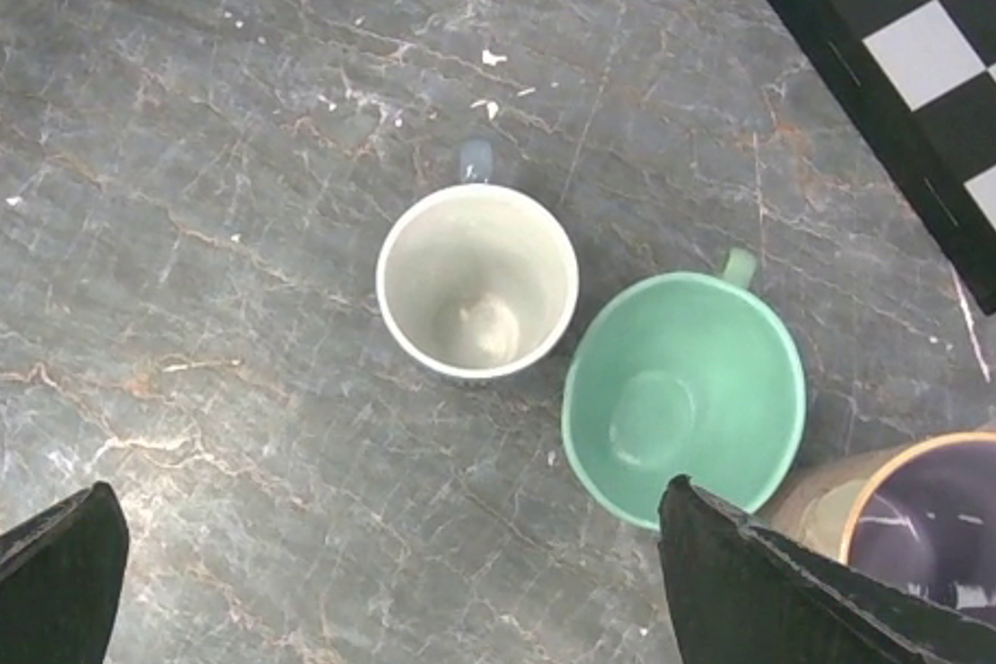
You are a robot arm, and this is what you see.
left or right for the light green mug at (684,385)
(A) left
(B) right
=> (B) right
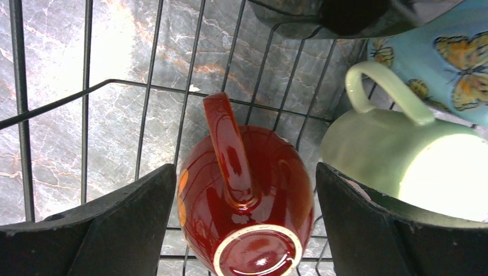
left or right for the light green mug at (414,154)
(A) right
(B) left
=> (A) right
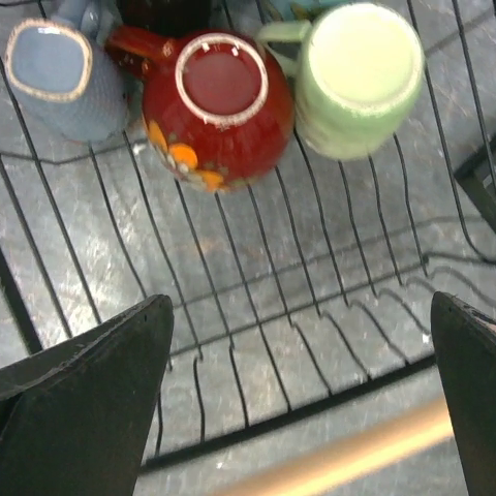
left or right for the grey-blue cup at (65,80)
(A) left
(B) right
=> (A) left
